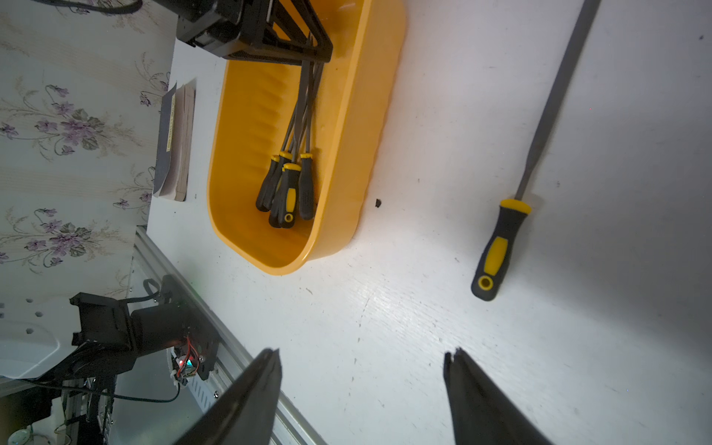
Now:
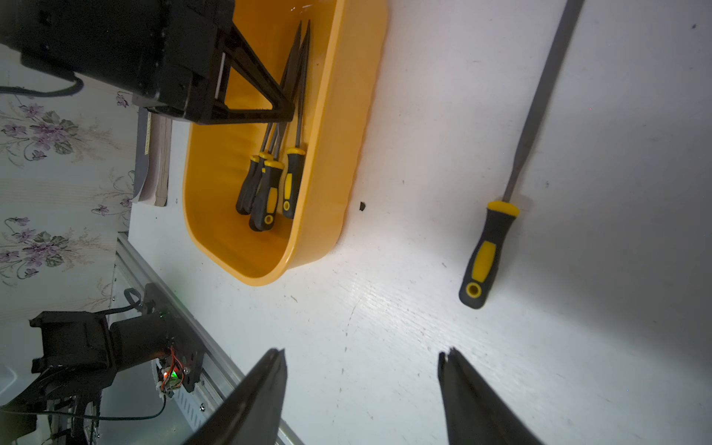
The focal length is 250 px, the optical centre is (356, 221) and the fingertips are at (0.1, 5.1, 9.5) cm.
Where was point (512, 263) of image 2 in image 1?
[522, 258]
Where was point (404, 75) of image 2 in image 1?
[421, 78]
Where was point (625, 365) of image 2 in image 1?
[631, 356]
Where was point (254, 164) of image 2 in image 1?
[274, 163]
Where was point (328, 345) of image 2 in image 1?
[341, 335]
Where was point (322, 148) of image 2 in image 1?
[343, 147]
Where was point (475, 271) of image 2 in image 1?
[487, 265]
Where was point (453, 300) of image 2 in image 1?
[465, 293]
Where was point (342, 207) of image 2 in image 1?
[358, 203]
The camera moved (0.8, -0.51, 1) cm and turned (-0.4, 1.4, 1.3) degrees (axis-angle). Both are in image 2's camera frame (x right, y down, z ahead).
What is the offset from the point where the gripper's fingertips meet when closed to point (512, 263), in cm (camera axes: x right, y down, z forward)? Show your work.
In image 1: (522, 258)
Lens distortion: small
Corrected for the turn = (522, 258) rotated by (0.4, -1.4, -1.3) degrees = (514, 252)
Parallax in y = 252 - 263 = -11 px
Pixels from centre = 252 - 221 = 31 px
Depth = (focal length * move down - pixels from centre * move ahead) / parallax = (250 * (-0.51) - 31 * 1) / (-11) = (-127.5 - 31) / (-11) = -158.5 / (-11) = 14.4 cm
Right of the camera = (x - centre x) * depth / focal length = (512 - 356) * 14.4 / 250 = 9.0 cm
Down from the camera = (y - centre y) * depth / focal length = (263 - 221) * 14.4 / 250 = 2.4 cm
Offset = (right, down, depth) - fingertips = (9.0, 2.4, 14.4) - (0.1, 5.1, 9.5) = (8.9, -2.7, 4.9) cm
Between the fingers? no
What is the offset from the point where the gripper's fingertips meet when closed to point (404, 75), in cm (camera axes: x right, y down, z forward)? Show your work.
In image 1: (421, 78)
Lens distortion: small
Corrected for the turn = (421, 78) rotated by (0.4, -1.4, -1.3) degrees = (412, 75)
Parallax in x = 412 - 404 = 8 px, too small to triangulate
Estimated depth: about 18.5 cm
Right of the camera: about 3.6 cm
Down from the camera: about -10.1 cm
Offset = (right, down, depth) - fingertips = (3.6, -10.1, 18.5) - (0.1, 5.1, 9.5) = (3.5, -15.2, 9.0) cm
Between the fingers? no
